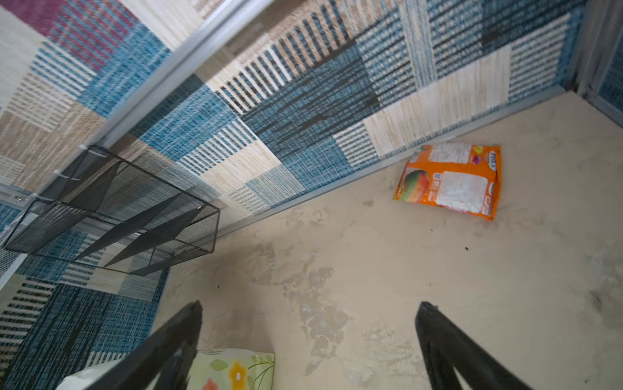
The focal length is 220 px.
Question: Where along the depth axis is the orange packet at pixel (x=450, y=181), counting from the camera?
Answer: I'd estimate 14.6 inches.

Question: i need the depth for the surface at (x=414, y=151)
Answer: It's about 18.6 inches away.

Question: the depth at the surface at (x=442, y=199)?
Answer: Maybe 14.3 inches.

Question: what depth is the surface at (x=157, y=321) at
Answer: 26.8 inches, roughly.

